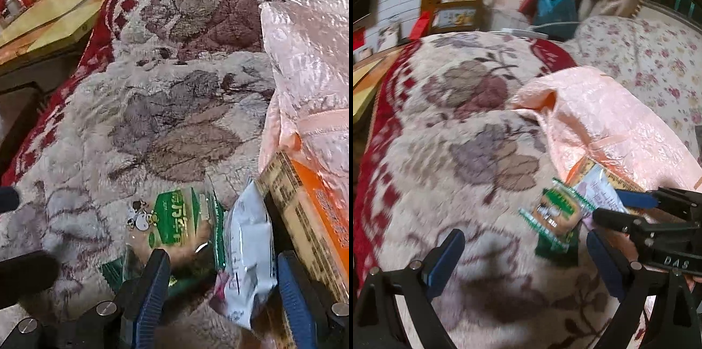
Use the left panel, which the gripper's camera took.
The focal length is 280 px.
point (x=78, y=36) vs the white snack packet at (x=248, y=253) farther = point (x=78, y=36)
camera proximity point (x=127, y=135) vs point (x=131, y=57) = point (x=127, y=135)
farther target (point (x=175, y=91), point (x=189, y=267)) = point (x=175, y=91)
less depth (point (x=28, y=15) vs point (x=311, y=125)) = point (x=311, y=125)
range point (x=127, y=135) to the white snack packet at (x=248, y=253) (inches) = 6.9
